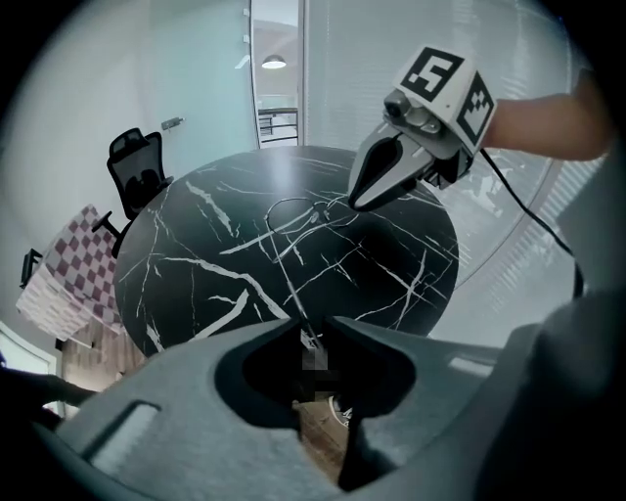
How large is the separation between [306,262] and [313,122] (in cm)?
92.7

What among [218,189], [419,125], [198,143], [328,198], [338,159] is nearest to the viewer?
[419,125]

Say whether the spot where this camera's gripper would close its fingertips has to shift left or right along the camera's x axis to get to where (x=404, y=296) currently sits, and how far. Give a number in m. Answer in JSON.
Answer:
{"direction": "right", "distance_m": 0.089}

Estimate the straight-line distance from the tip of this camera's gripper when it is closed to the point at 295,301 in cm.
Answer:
3.4

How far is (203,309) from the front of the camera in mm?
122

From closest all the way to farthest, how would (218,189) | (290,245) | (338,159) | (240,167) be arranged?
(290,245), (218,189), (240,167), (338,159)

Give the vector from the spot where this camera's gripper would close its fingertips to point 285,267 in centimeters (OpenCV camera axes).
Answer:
(-3.8, -3.0, 5.1)

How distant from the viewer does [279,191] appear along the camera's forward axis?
0.285m

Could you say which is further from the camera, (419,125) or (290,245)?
(290,245)

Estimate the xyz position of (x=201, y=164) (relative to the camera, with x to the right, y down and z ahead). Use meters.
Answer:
(-1.141, -0.836, 1.190)

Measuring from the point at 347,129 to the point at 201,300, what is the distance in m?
0.830

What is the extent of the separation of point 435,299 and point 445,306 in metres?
0.015

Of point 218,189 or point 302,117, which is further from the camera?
point 302,117

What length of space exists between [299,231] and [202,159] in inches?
67.02

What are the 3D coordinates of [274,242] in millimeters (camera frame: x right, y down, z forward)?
(-49, -5, 187)

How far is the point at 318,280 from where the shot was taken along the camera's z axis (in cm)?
15.0

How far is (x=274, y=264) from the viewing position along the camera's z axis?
0.535 ft

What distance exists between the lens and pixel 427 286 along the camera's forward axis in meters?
0.143

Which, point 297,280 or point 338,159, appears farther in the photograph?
point 338,159

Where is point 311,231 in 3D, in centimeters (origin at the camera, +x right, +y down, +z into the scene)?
(-0.1, -2.1, 20.2)

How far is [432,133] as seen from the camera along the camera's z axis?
0.297 ft

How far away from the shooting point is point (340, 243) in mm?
188

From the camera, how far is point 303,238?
193mm

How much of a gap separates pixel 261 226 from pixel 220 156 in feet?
5.490

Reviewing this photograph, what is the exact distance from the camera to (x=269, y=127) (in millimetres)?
1647

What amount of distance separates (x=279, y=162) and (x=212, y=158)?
1.399m
